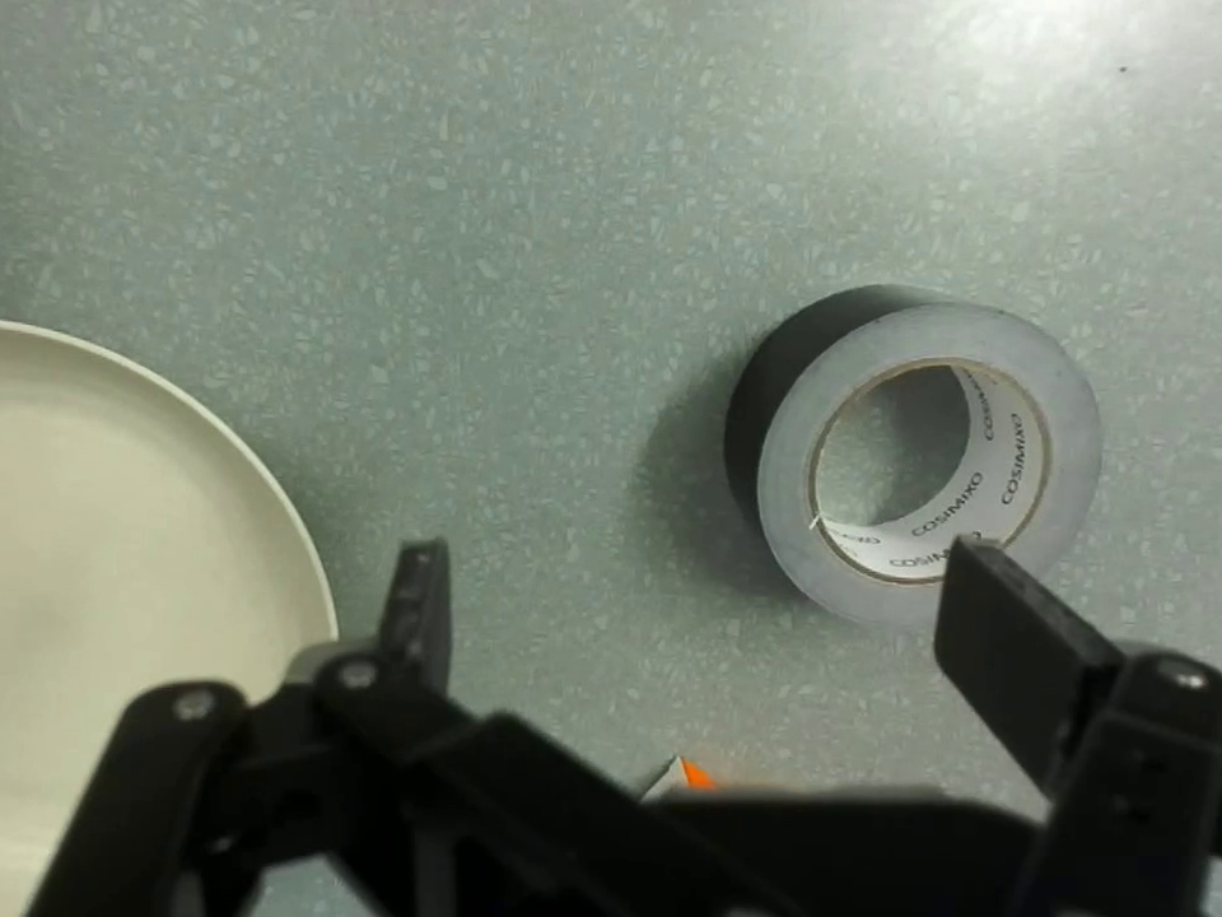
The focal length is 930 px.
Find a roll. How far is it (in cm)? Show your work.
Position in the image: (877, 333)
Opposite edges: (751, 521), (1075, 366)
Span in the image = √((1075 − 751)² + (521 − 366)²) = 359 px
Real span ≈ 11.5 cm
Distance from the camera = focal length × real span ÷ span in the image = 930 × 11.5 ÷ 359 = 29.8 cm
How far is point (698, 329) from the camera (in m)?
0.353
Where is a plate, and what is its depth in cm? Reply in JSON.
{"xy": [0, 539], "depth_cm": 37.0}
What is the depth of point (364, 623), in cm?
38.8
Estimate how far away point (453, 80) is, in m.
0.327
